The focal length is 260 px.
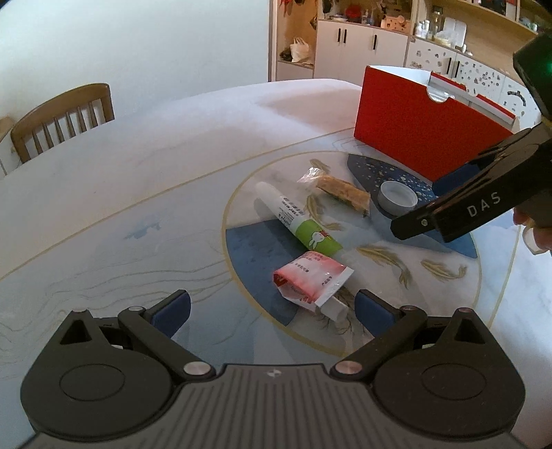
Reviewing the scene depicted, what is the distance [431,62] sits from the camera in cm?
134.3

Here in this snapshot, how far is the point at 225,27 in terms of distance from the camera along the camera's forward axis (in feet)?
2.99

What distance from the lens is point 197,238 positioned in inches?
7.75

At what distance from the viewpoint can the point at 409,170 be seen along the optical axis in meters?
0.28

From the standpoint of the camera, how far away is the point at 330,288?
0.14 meters

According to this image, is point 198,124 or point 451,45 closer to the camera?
point 198,124

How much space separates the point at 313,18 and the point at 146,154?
281.4 centimetres

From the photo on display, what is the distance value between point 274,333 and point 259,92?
1.537ft

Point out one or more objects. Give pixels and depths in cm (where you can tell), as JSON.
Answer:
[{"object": "crumpled pink-and-white sachet", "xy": [311, 280], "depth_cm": 14.2}, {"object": "green band", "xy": [297, 221]}, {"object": "worktop", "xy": [138, 166], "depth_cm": 27.2}]

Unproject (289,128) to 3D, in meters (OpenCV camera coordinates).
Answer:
(0.023, -0.142, 0.344)

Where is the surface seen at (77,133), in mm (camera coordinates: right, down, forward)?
(-784, -384, 760)

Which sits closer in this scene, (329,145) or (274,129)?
(329,145)

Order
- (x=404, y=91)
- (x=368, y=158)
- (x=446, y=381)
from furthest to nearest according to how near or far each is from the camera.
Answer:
(x=368, y=158) > (x=404, y=91) > (x=446, y=381)

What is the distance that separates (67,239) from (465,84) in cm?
212.9

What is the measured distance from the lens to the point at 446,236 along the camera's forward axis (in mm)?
128

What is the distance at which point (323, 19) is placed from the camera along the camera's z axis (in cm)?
185.1

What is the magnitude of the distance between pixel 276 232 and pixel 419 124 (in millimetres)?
213

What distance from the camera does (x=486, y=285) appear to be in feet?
0.55
